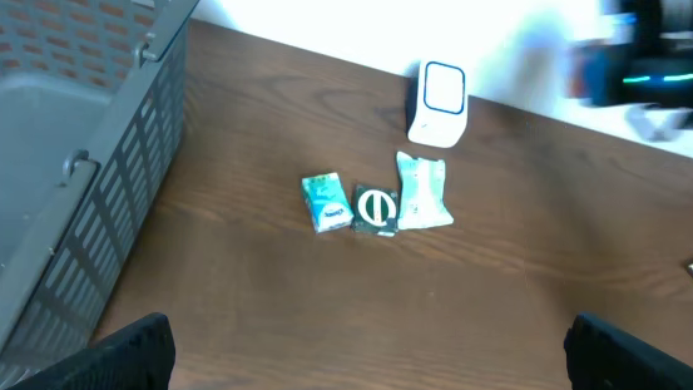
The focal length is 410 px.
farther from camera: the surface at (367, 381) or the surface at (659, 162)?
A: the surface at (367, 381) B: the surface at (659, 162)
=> B: the surface at (659, 162)
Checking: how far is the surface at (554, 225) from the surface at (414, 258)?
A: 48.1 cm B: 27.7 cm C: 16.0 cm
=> B: 27.7 cm
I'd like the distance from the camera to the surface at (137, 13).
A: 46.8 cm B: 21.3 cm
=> A: 46.8 cm
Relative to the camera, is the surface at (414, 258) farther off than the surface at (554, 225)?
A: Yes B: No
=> B: No
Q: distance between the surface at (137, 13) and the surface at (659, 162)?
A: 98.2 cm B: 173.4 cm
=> A: 98.2 cm
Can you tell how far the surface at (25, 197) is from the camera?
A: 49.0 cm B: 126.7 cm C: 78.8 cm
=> A: 49.0 cm
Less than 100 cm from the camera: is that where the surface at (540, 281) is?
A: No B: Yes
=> B: Yes
